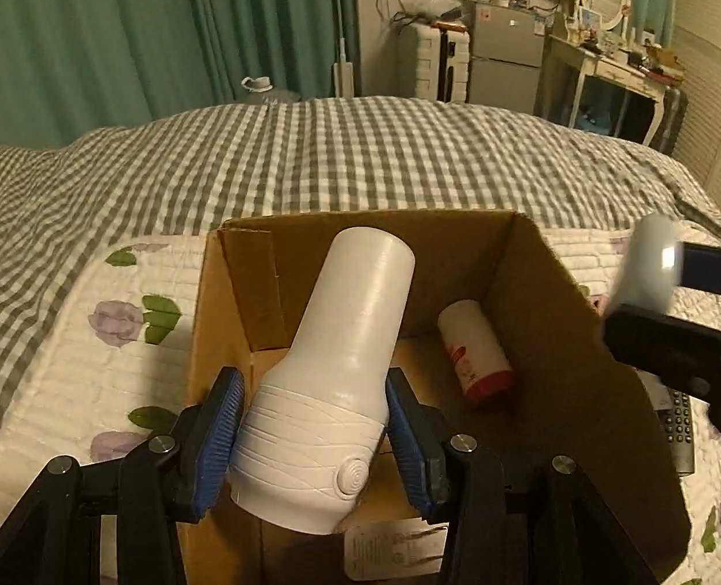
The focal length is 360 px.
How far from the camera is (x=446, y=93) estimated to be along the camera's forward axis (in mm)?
1533

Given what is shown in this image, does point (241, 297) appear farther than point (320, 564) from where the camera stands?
Yes

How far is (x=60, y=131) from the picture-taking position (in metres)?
0.715

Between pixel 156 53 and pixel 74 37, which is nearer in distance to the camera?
pixel 74 37

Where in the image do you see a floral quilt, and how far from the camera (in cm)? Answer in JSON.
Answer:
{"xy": [81, 353], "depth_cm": 18.9}

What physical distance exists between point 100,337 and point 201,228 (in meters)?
0.135

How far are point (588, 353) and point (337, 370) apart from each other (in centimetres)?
14.1

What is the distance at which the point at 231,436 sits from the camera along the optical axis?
0.089 m

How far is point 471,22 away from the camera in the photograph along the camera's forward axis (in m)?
1.278

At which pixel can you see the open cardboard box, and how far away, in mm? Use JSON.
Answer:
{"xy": [543, 267], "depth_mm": 189}

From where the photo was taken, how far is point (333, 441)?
0.281ft

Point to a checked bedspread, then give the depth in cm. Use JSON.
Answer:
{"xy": [323, 152], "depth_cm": 36.3}

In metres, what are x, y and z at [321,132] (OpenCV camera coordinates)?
(-0.042, -0.188, 0.387)

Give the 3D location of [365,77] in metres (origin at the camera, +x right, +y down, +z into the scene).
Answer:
(0.069, -1.273, 1.844)

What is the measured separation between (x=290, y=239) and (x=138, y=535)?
0.163m

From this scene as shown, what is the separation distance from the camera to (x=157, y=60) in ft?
3.748

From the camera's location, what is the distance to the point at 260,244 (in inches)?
7.37

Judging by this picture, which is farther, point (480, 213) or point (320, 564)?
point (480, 213)

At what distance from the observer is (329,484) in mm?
81

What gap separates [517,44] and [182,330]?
6.297 feet

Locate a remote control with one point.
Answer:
(682, 428)
